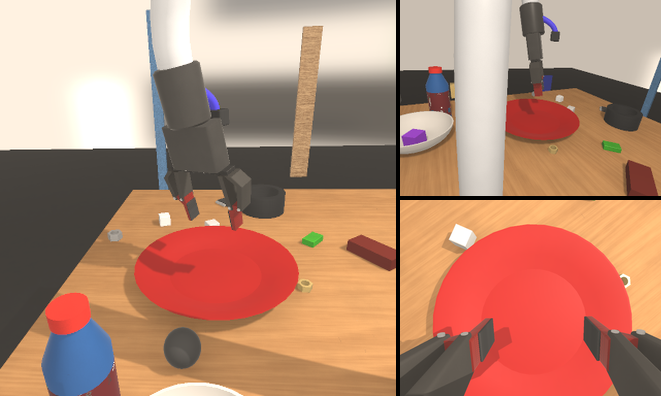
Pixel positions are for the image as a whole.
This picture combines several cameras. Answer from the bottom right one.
21 inches: is the block at pixel (462, 237) farther than that from the camera? Return a boolean.
False

From where this photo was taken, how far away is pixel (567, 337) in inches?
9.2 inches

Give the depth of the nut at pixel (625, 280) relative to the camera. Measure in inches.
9.5 inches

Depth to the plate at pixel (534, 310), please. Measure in inches.
9.2 inches

